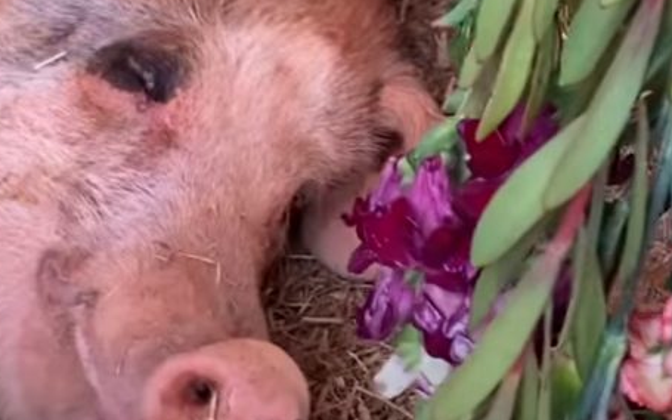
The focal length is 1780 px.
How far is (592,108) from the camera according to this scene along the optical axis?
83 centimetres

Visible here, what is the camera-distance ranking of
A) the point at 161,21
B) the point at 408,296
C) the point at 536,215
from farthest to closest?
the point at 161,21 → the point at 408,296 → the point at 536,215

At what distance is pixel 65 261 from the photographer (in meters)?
1.23

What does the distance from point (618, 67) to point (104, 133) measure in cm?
52

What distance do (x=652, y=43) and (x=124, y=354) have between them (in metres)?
0.49

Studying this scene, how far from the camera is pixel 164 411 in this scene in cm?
118

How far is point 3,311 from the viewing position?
4.09 ft

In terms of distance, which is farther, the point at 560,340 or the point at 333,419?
the point at 333,419

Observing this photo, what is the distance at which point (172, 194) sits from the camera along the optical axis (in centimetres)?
126

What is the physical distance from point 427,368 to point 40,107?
351 millimetres

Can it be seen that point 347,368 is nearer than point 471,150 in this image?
No

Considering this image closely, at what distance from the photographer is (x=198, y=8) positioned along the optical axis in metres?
1.31

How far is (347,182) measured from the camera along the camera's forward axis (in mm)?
1384

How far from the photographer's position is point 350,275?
135 cm

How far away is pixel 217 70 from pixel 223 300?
182mm

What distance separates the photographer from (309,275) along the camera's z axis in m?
1.36

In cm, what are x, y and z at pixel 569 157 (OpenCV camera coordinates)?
(11, -2, 82)

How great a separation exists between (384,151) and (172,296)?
0.80ft

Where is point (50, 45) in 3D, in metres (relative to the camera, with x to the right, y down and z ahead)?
(-0.20, -0.12, 1.28)

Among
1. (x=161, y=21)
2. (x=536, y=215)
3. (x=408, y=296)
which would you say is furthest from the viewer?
(x=161, y=21)

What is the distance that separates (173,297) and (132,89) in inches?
6.5

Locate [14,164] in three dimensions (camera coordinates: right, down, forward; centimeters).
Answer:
(-23, -3, 125)
